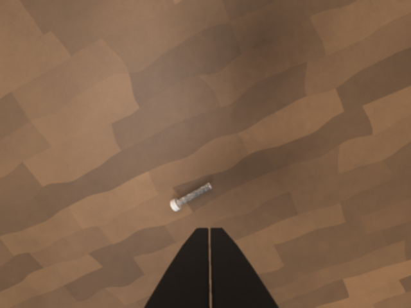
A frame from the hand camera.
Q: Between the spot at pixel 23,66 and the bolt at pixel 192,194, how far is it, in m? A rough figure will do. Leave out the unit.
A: 0.11
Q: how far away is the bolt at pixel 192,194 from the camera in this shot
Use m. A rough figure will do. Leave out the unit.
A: 0.13
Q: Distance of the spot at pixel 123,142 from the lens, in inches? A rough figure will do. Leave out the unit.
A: 5
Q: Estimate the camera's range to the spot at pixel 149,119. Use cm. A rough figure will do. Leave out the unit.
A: 12
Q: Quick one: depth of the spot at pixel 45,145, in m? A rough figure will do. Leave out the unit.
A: 0.13
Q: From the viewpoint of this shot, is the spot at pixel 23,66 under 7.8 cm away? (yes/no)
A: no
